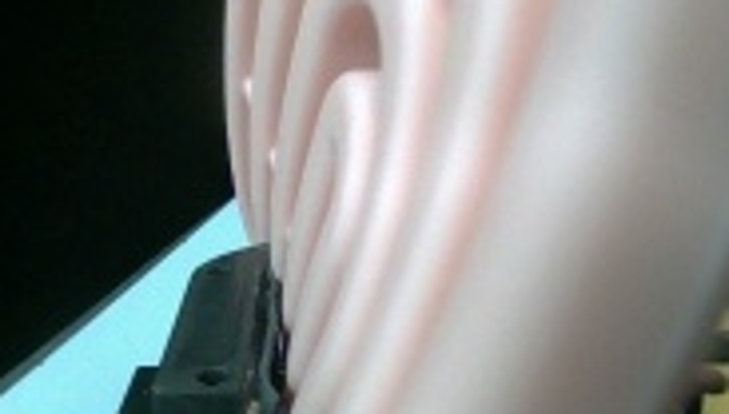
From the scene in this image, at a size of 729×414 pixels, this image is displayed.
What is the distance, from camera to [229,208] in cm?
60.1

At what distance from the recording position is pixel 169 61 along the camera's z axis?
4.002 ft

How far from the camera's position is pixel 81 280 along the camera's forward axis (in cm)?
119.7

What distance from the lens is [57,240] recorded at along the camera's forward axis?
116.2 cm

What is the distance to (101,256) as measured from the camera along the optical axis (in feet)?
3.97

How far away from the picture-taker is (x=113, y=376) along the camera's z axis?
50.4 cm

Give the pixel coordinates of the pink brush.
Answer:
(495, 292)
